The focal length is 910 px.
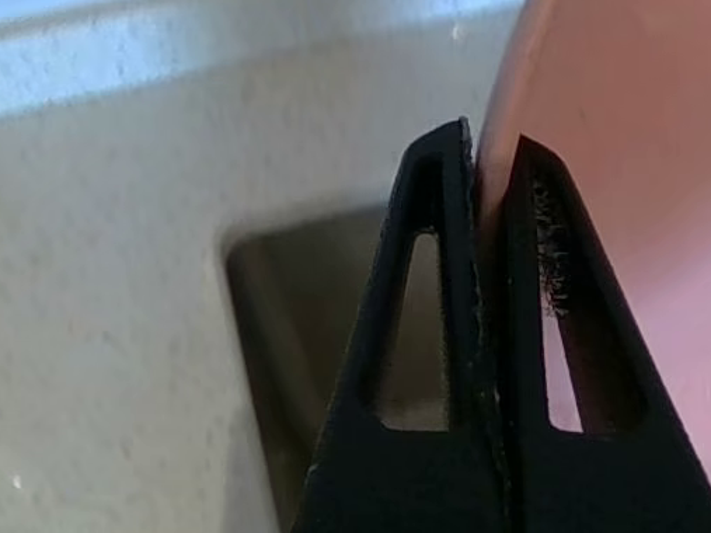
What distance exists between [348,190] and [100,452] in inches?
6.03

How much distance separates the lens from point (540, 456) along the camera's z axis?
0.082 m

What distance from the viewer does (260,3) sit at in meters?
0.430

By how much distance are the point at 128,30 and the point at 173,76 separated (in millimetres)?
38

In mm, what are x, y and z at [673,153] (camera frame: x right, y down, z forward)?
(55, -20, 154)

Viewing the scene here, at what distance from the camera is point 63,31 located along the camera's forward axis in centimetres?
41.0

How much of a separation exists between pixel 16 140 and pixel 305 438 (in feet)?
0.680

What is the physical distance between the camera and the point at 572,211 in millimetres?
109

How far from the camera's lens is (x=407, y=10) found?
0.457m

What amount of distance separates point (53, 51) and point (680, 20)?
13.36 inches

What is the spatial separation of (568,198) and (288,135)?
330 mm

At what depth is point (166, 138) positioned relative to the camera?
1.418 feet

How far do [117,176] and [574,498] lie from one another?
0.368 m

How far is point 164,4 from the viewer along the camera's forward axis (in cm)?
41.5

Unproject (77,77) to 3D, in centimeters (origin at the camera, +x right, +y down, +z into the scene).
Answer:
(-13.3, -9.1, 43.6)

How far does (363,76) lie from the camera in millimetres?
450

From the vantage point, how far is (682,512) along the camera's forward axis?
0.078 meters

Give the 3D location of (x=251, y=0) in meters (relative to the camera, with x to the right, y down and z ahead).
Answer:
(-0.049, -0.127, 0.427)
